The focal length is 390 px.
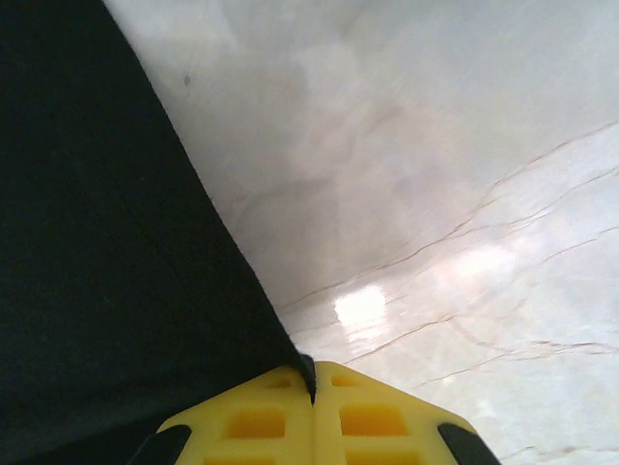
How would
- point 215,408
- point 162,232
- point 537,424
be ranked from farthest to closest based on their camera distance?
1. point 537,424
2. point 162,232
3. point 215,408

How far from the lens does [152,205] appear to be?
3.62 inches

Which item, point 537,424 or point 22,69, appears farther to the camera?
point 537,424

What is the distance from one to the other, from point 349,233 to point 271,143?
0.104 feet

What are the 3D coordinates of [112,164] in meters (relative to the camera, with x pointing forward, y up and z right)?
(0.088, 0.016, -0.045)

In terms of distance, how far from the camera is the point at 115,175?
3.51 inches

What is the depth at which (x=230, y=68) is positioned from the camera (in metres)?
0.089

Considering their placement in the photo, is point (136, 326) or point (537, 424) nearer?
point (136, 326)

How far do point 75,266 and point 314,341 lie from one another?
6.6 cm

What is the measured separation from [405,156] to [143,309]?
7.8 cm

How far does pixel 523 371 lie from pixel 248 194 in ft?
0.359

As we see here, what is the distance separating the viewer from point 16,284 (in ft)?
0.303

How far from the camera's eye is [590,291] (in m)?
0.126

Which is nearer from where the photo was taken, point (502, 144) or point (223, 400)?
point (223, 400)

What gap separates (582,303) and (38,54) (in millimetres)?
165

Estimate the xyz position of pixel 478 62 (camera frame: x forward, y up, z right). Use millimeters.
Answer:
(97, 43, 42)

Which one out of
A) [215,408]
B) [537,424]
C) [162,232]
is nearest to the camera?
[215,408]

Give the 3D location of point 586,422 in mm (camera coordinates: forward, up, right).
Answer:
(144, -71, 103)

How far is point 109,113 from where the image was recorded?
8.6cm

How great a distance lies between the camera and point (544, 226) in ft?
0.378

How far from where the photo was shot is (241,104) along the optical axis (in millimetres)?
92

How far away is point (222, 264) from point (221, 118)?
3.6 cm

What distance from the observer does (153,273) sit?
0.096m
